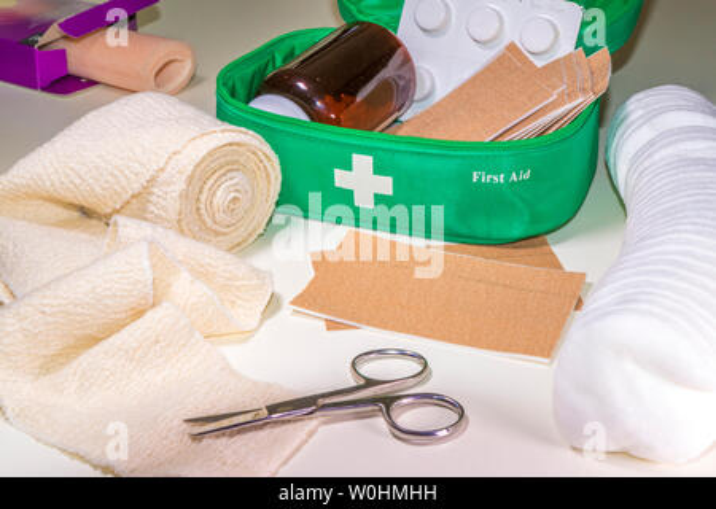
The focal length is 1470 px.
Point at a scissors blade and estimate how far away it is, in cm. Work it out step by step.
Pixel: (252, 415)
Endpoints: (190, 433), (315, 403)
Span in pixels = sqrt((315 - 190)**2 + (433 - 403)**2) = 129 px
Physical span ~ 4.3 cm
Distance = focal length * physical span / span in pixels = 1470 * 4.3 / 129 = 49.0 cm
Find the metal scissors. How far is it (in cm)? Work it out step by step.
Pixel: (354, 403)
Endpoints: (185, 422), (459, 403)
Span in pixels = sqrt((459 - 185)**2 + (422 - 403)**2) = 275 px
Physical span ~ 9.3 cm
Distance = focal length * physical span / span in pixels = 1470 * 9.3 / 275 = 49.7 cm
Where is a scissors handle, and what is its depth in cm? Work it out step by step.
Pixel: (401, 406)
Endpoints: (319, 407), (465, 422)
Span in pixels = sqrt((465 - 319)**2 + (422 - 407)**2) = 147 px
Physical span ~ 5.0 cm
Distance = focal length * physical span / span in pixels = 1470 * 5.0 / 147 = 50.0 cm
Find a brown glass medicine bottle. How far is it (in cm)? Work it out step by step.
Pixel: (344, 80)
Endpoints: (250, 104), (414, 67)
Span in pixels = sqrt((414 - 250)**2 + (104 - 67)**2) = 168 px
Physical span ~ 7.4 cm
Distance = focal length * physical span / span in pixels = 1470 * 7.4 / 168 = 64.8 cm
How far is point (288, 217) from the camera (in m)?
0.638
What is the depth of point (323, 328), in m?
0.561
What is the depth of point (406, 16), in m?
0.707
